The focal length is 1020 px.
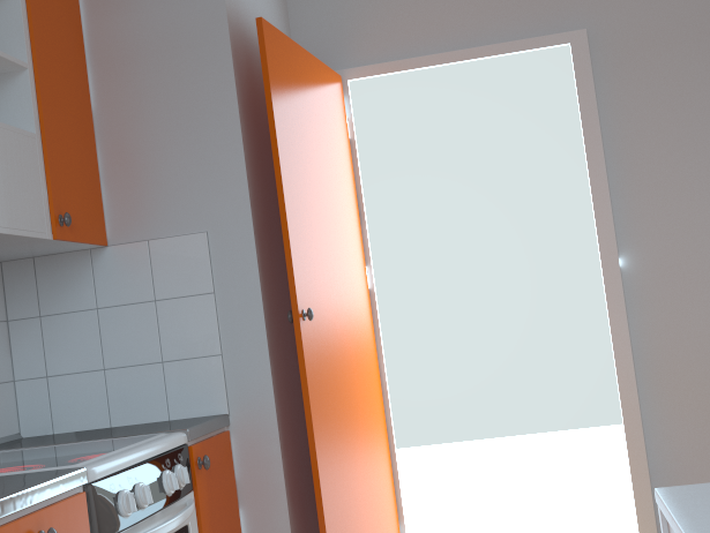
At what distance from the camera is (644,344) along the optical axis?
3739mm

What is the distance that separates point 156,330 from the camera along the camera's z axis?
10.2ft

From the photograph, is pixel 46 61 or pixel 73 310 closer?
pixel 46 61

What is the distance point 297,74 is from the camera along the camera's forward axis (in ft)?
11.0

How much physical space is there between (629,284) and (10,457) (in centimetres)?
226

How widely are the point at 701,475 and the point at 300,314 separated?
1682 mm

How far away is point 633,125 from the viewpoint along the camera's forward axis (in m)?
3.77

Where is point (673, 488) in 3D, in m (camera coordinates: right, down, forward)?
(0.49, 0.34, 1.55)

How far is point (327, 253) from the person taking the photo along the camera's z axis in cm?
339

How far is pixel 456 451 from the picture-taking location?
15805 mm

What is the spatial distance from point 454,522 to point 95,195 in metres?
8.21

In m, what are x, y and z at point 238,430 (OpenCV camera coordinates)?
(-0.35, 0.49, 3.05)

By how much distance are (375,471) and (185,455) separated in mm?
1111

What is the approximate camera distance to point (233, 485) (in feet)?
9.87

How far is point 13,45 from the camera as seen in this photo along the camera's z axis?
281 cm

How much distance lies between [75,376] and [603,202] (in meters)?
1.96

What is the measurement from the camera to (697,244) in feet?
12.2

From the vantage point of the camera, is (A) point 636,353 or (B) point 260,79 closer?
(B) point 260,79

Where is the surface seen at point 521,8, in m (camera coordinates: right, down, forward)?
(0.63, -0.97, 3.86)

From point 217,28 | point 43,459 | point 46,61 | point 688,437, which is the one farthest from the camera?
point 688,437

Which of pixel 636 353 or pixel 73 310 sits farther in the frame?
pixel 636 353

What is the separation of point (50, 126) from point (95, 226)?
1.14ft

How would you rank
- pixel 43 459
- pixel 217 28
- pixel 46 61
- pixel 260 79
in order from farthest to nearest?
pixel 260 79 → pixel 217 28 → pixel 46 61 → pixel 43 459
